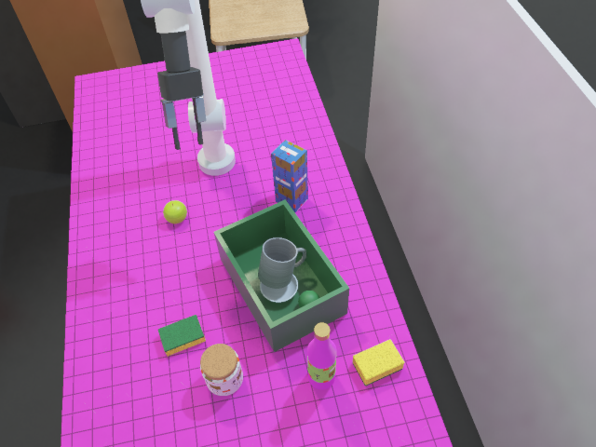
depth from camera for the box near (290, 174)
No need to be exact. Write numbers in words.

One hundred forty-three centimetres

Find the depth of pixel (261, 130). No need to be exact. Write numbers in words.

One hundred seventy-four centimetres

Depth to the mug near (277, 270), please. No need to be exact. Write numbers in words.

One hundred thirty centimetres

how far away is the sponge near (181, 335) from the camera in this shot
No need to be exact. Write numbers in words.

One hundred twenty-nine centimetres

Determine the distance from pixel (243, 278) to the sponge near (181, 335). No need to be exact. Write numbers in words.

Twenty centimetres

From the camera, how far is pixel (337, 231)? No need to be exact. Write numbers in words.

One hundred fifty centimetres

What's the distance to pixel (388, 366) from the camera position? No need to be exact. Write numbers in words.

One hundred twenty-three centimetres

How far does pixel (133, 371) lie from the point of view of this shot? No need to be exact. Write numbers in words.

One hundred twenty-seven centimetres

